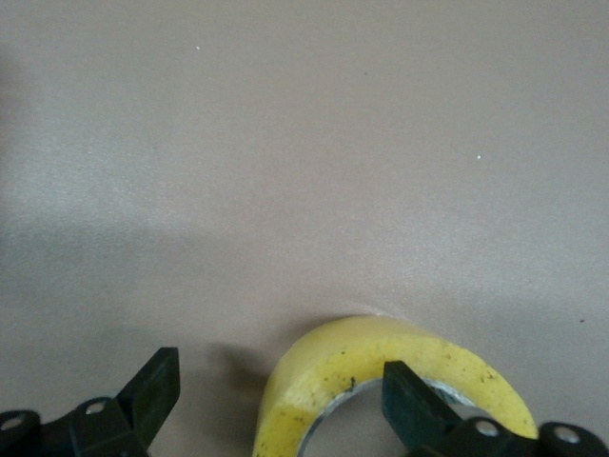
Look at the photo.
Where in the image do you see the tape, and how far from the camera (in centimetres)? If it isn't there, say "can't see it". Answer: x=381, y=347, 13.3 cm
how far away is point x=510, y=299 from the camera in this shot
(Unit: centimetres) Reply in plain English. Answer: It's about 18.6 cm away.
